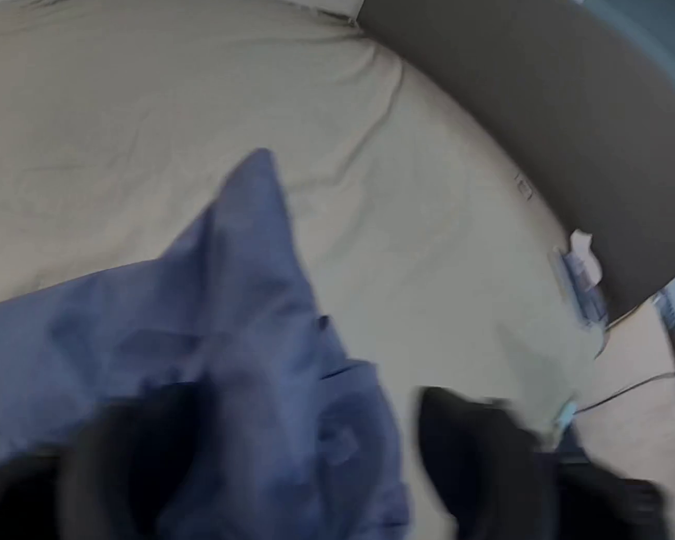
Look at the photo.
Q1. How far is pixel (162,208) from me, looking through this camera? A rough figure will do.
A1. 18 cm.

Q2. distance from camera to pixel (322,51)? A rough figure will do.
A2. 53 cm.

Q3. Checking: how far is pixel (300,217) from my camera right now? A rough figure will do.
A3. 23 cm.

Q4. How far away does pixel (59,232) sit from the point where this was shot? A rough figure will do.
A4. 13 cm.

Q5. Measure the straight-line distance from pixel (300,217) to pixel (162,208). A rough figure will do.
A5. 11 cm.

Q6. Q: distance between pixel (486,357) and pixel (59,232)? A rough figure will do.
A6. 35 cm.

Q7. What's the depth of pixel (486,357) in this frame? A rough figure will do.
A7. 25 cm.

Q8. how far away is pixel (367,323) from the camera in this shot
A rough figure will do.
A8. 21 cm.

